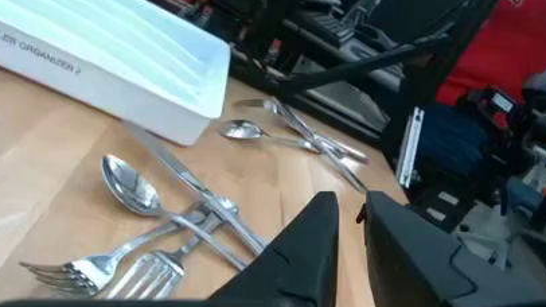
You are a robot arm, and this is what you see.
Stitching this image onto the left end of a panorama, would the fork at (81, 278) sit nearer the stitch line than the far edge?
no
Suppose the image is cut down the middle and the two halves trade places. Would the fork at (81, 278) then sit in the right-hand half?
yes
